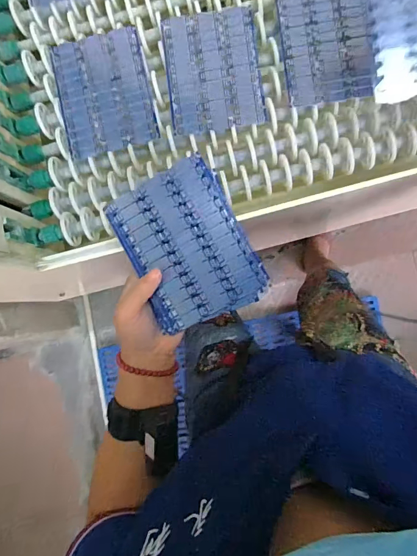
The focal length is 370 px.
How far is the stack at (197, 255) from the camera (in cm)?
36.3
